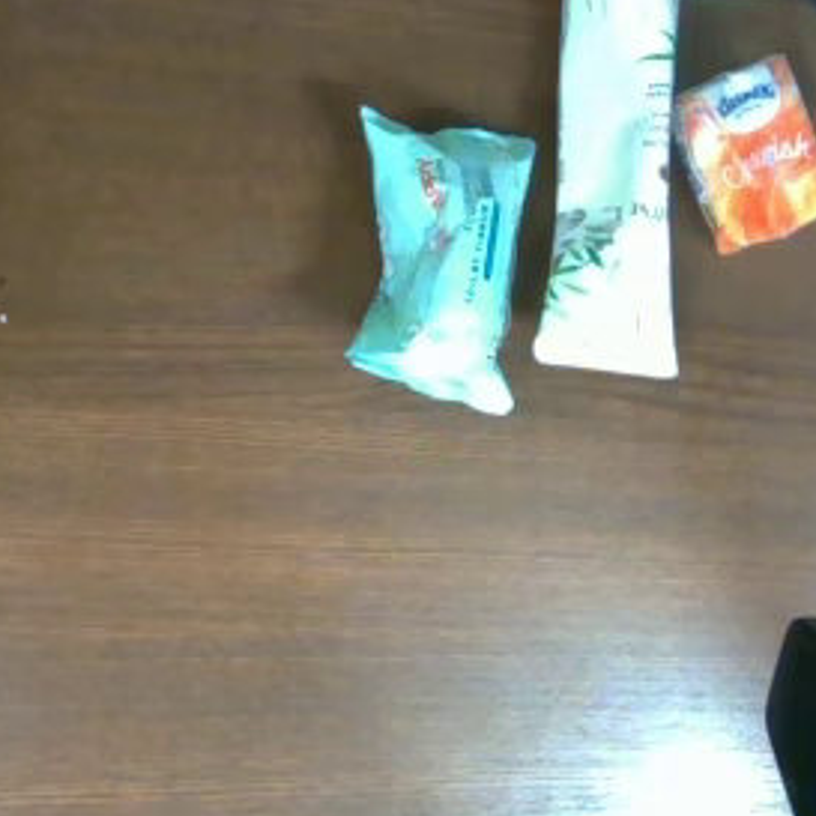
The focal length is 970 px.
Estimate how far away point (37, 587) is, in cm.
40.7
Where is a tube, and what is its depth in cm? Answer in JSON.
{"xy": [605, 333], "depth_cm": 40.1}
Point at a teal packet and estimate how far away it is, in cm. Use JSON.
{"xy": [452, 174], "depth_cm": 38.9}
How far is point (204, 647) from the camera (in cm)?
41.6
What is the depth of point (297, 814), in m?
0.420
